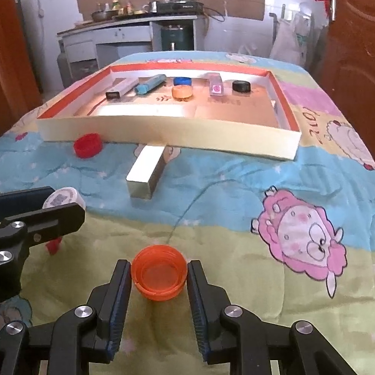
Find the distance between the open orange lid @ [159, 277] and the camera. Roughly is fine. Reply in plain English.
=> I'd estimate 11 cm.
Is the distance from the camera to the spot at [338, 130] greater than the distance to the spot at [187, 207]? True or false?
=> True
Ranking the spot at [222, 350] and the spot at [255, 108] by distance from the camera, which comes out farther? Reply in plain English.
=> The more distant is the spot at [255, 108].
Camera distance of the spot at [51, 142]? Roughly is fine. Reply in plain English.
=> Roughly 25 cm from the viewpoint.
From where this photo was taken, how far away is the spot at [118, 80]? Roughly is fine. Reply in plain English.
=> Its depth is about 41 cm.
Say the depth of the spot at [119, 206]. Roughly is fine. Reply in plain English.
=> Roughly 18 cm from the viewpoint.
